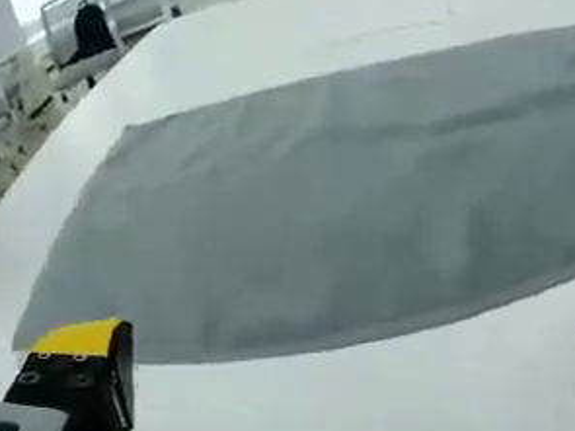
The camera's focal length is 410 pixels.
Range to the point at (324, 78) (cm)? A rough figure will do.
46 cm

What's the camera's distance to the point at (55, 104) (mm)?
3533 mm

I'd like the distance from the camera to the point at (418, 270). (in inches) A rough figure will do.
9 in

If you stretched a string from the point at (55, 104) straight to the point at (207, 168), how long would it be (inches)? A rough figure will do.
157 in

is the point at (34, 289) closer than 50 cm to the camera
yes

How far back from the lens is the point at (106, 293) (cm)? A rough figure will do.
30 cm

